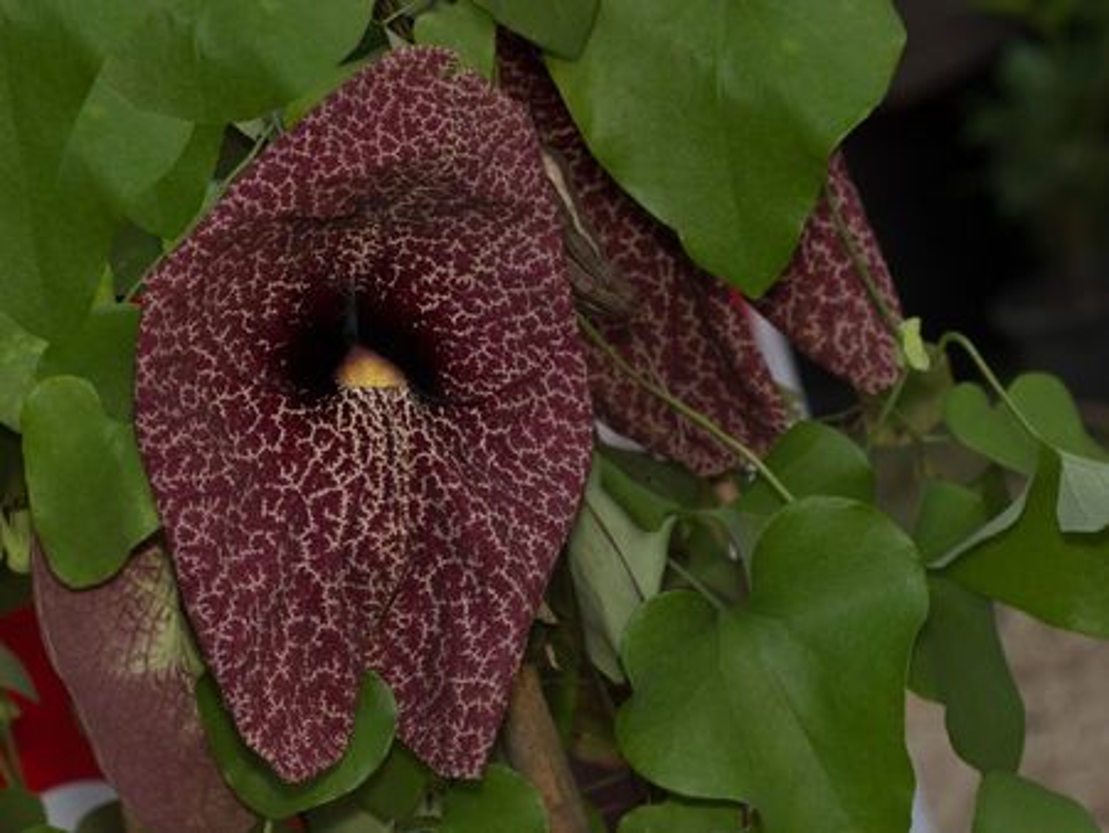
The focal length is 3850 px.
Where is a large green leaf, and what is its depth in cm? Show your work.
Position in the image: (612, 572)
Opposite edges: (597, 471), (609, 678)
Span in pixels = √((609 − 597)² + (678 − 471)²) = 207 px
Physical span ≈ 5.5 cm
Depth = focal length × physical span / span in pixels = 3850 × 5.5 / 207 = 102.3 cm
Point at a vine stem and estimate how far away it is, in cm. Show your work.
Position in the image: (686, 410)
Opposite edges: (577, 321), (792, 496)
Span in pixels = √((792 − 577)² + (496 − 321)²) = 277 px
Physical span ≈ 7.4 cm
Depth = focal length × physical span / span in pixels = 3850 × 7.4 / 277 = 102.9 cm
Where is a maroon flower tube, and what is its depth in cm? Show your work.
Position in the image: (368, 415)
Opposite edges: (329, 765), (402, 50)
Span in pixels = √((402 − 329)² + (765 − 50)²) = 719 px
Physical span ≈ 17.5 cm
Depth = focal length × physical span / span in pixels = 3850 × 17.5 / 719 = 93.7 cm
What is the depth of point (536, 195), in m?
0.933
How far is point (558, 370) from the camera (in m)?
0.949
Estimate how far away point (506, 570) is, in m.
0.949
